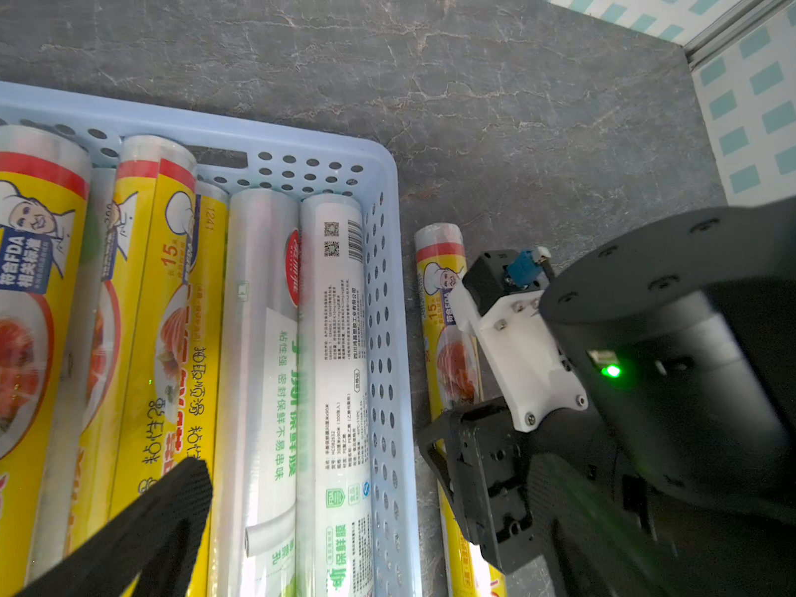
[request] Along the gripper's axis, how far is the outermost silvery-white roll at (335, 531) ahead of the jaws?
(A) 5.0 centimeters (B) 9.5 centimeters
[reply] A
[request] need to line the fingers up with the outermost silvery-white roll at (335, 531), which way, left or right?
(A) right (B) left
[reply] B
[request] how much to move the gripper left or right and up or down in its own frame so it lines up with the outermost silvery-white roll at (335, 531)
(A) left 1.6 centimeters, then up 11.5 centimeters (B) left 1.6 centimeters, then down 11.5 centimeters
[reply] B
